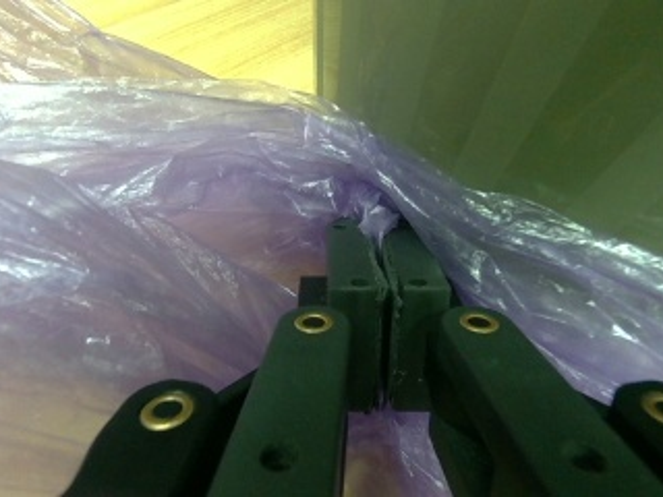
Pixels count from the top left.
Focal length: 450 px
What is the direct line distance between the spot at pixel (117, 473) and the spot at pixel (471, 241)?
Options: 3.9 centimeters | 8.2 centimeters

8.2 centimeters

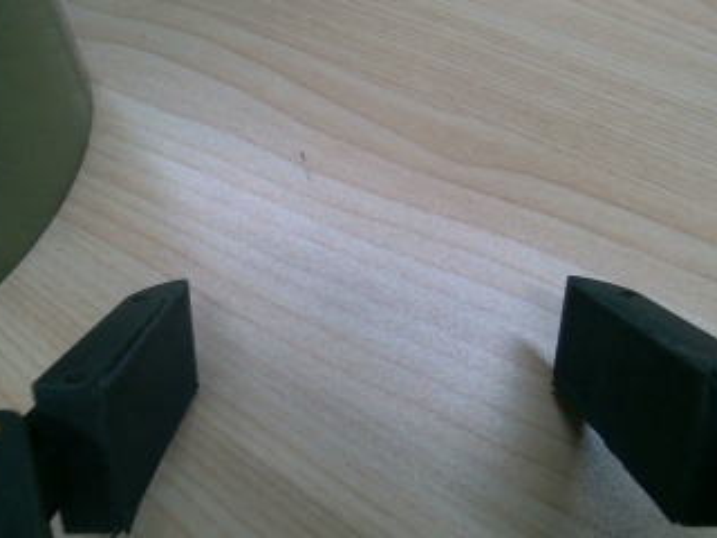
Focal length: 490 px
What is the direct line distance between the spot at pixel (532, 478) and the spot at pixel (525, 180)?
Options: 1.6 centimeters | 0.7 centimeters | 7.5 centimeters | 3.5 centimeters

7.5 centimeters

